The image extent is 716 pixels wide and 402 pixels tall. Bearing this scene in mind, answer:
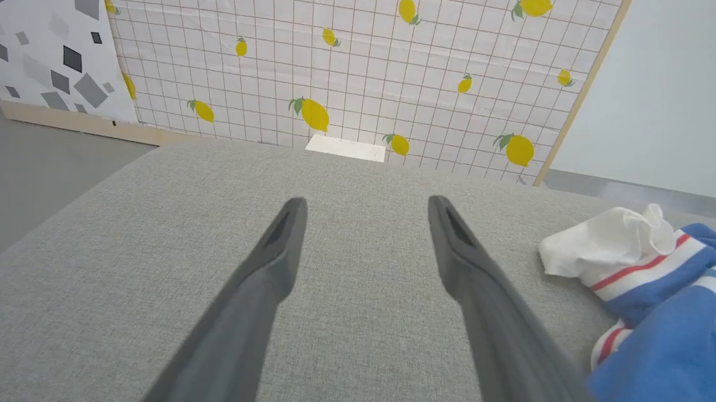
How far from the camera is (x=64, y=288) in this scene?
0.669 feet

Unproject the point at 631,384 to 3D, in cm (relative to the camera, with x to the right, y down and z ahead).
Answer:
(12.7, 8.6, 14.0)

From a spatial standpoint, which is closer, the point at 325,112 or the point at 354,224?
the point at 354,224

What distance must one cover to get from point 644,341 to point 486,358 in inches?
6.24

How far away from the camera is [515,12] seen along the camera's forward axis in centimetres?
66.6

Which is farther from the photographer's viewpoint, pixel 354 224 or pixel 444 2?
pixel 444 2

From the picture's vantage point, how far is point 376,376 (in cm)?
17.7

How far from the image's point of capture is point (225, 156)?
1.202ft

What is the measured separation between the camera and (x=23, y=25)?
0.805 metres

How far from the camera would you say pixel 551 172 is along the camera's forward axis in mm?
1082

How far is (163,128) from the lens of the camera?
0.967 metres

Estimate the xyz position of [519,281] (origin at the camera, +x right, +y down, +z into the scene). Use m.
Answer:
(0.127, 0.063, 0.243)

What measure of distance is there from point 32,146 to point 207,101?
641 mm

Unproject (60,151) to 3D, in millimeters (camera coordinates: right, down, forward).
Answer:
(-964, -160, 944)

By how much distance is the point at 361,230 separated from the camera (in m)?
0.273

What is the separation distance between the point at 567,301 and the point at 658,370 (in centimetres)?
9.4

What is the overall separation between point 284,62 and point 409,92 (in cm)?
34.2

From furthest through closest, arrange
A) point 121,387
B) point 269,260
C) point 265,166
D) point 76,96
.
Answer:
point 76,96, point 265,166, point 121,387, point 269,260

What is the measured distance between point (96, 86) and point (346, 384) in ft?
3.855

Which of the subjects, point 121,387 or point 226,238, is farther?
point 226,238

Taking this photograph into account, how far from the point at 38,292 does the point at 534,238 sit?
1.304 ft

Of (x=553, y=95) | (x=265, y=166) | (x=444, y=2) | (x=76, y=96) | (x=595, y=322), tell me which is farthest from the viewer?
(x=76, y=96)

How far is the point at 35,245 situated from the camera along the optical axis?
23.7cm
